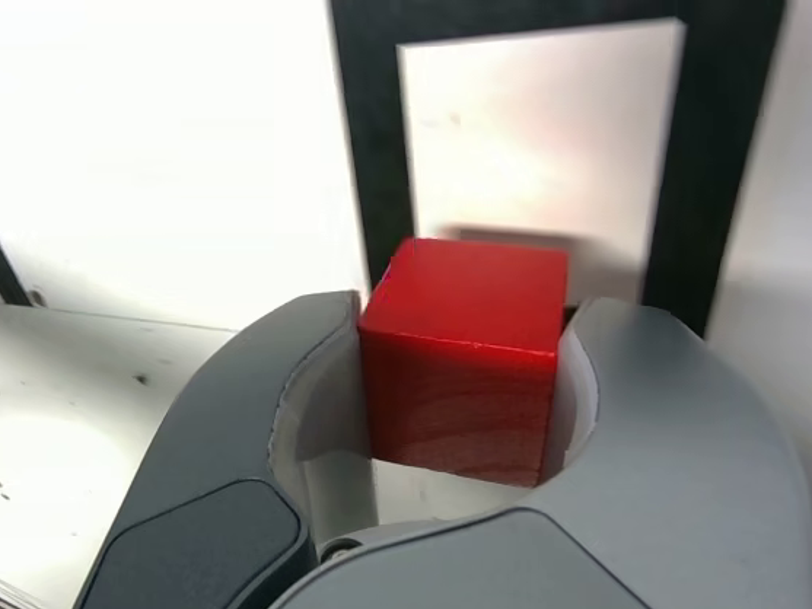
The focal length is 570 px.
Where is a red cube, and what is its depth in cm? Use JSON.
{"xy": [459, 328], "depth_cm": 10.9}
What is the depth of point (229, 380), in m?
0.094
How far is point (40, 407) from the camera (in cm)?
31.3
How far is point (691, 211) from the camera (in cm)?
13.6
